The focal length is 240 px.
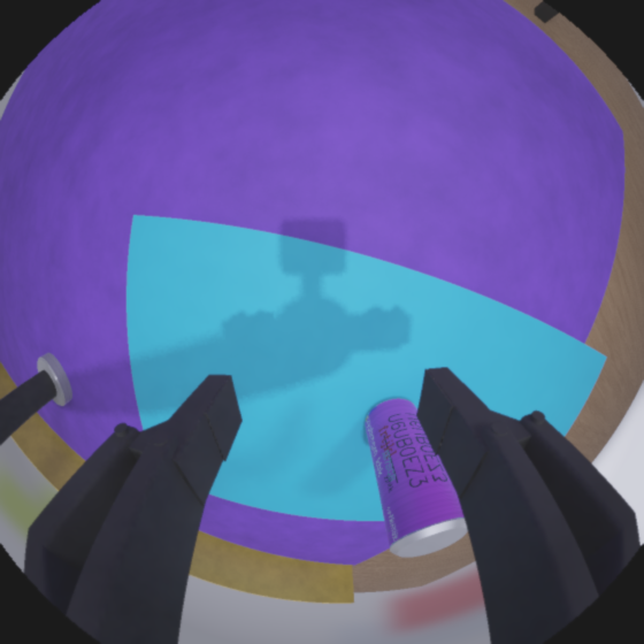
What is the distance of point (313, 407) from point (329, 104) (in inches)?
10.37

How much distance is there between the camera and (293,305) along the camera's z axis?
0.609ft

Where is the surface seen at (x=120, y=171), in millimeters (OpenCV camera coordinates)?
(-198, -147, 146)

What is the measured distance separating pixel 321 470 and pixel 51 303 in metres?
0.432

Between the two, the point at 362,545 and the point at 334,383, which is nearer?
the point at 334,383

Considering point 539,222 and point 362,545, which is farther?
point 362,545

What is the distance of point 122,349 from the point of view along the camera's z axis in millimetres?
202

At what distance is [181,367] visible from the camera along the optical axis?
0.204 metres

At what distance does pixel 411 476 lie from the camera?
12.5cm

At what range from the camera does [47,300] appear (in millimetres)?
184

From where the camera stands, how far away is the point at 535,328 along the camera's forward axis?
19.1cm

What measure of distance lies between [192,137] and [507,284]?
31.1 cm

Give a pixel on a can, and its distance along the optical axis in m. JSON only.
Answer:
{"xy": [411, 482], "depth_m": 0.121}

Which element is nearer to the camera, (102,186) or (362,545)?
(102,186)

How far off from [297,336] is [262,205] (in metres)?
0.106

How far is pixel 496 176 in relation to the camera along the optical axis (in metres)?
0.150

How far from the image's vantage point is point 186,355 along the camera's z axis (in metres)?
0.200

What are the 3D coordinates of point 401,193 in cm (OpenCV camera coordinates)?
(6.1, -9.8, 16.1)
